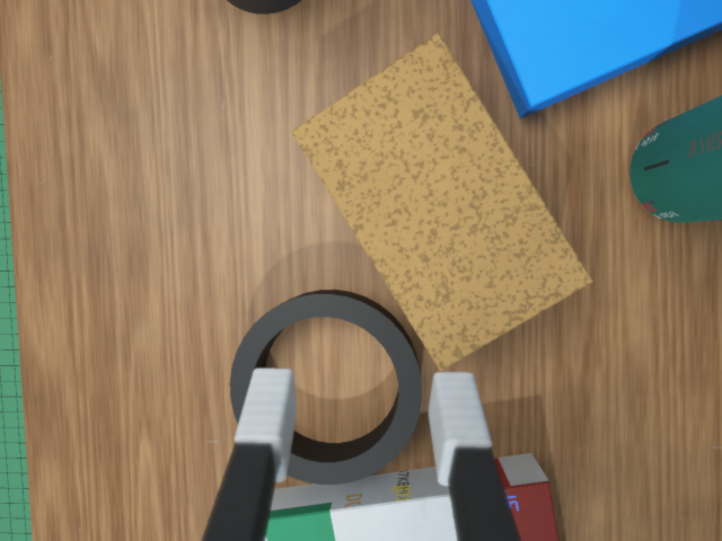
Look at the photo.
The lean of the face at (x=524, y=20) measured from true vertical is 90°.
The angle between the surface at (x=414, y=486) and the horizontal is 90°.
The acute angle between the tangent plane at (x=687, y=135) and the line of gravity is 0°.
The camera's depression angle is 84°.
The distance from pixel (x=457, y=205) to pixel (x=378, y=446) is 13 centimeters.
